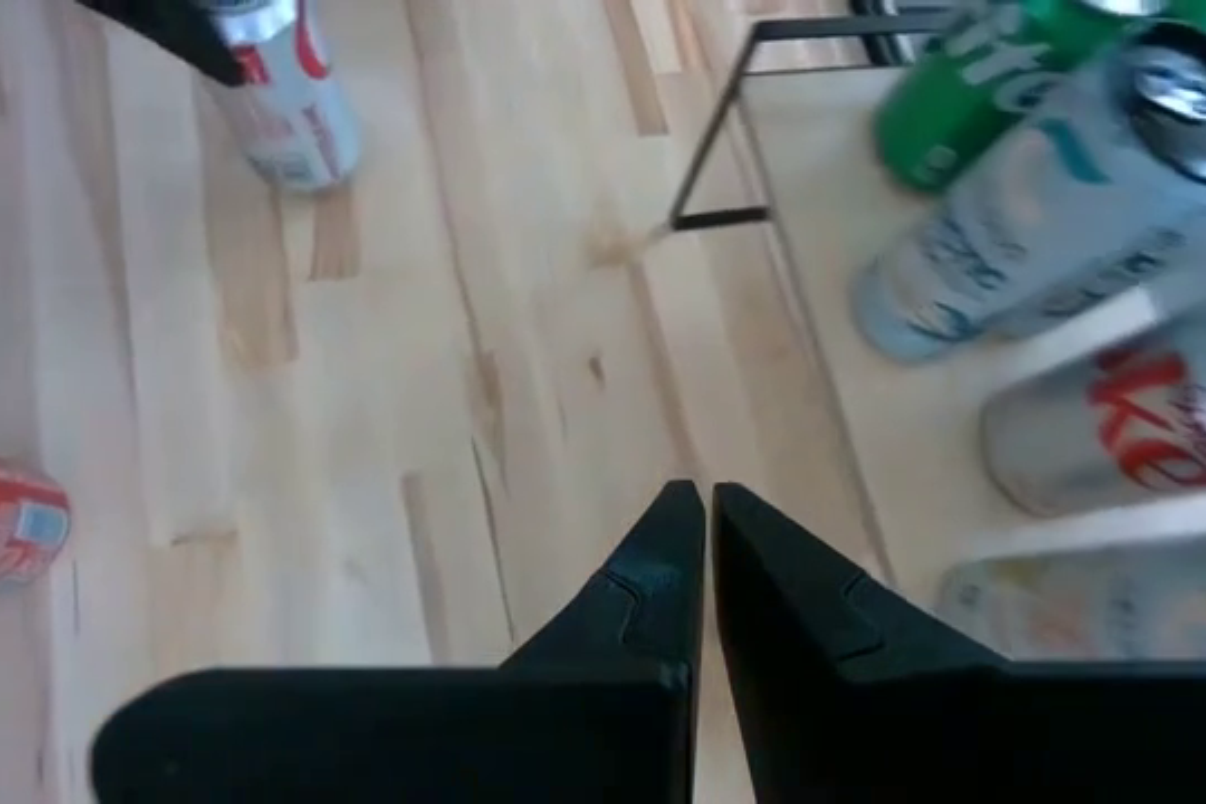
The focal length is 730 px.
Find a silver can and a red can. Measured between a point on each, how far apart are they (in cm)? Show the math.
Silver can: at (1131, 155), depth ≈ 19.6 cm
Red can: at (3, 503), depth ≈ 32.0 cm
Difference in the image plane ≈ 43.6 cm
Depth difference = 32.0 - 19.6 = 12.4 cm
Total distance = √(difference in the image plane² + depth difference²) = √(43.6² + 12.4²) = 45.3 cm
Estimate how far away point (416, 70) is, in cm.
49.3
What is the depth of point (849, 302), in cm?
34.2
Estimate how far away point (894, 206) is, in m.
0.362
